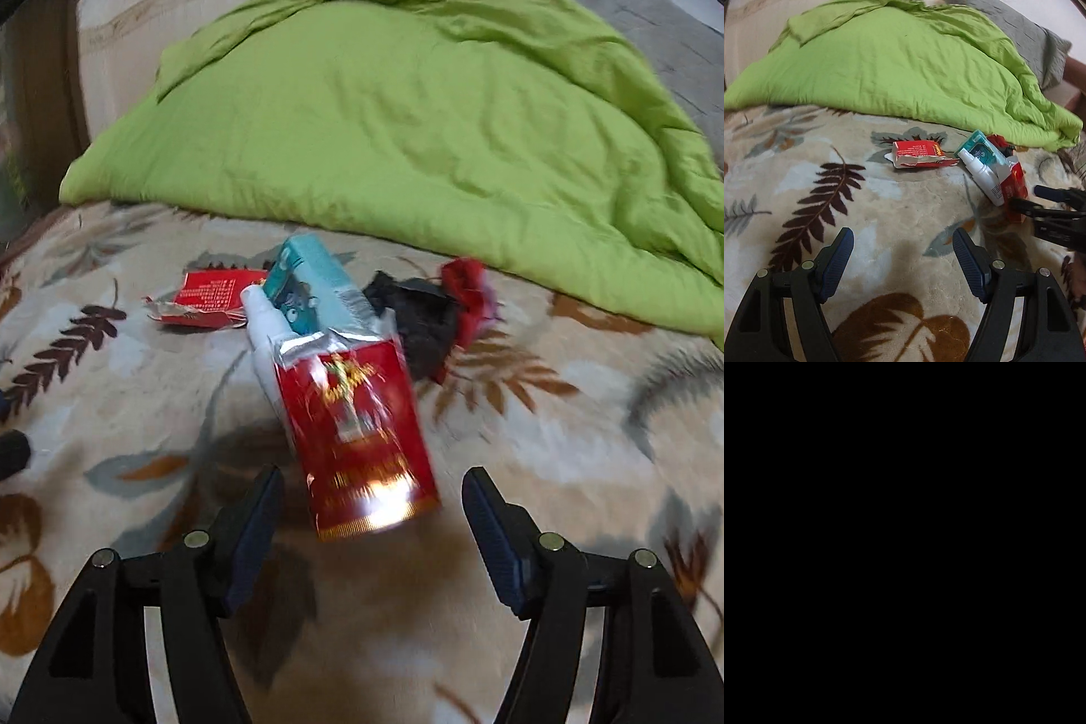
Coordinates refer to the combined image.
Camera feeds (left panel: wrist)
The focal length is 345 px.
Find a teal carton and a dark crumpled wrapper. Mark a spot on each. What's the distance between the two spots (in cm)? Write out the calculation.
Teal carton: pixel (312, 296), depth ≈ 15.3 cm
Dark crumpled wrapper: pixel (424, 327), depth ≈ 16.1 cm
Offset in the image plane ≈ 5.4 cm
Depth offset = 16.1 − 15.3 = 0.8 cm
Total distance = √(offset in the image plane² + depth offset²) = √(5.4² + 0.8²) = 5.5 cm
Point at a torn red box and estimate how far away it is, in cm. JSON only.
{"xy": [205, 302], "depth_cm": 21.1}
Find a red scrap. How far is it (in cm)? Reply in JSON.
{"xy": [466, 287], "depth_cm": 18.4}
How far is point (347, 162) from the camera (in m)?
0.298
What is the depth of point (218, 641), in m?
0.045
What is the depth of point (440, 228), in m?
0.272
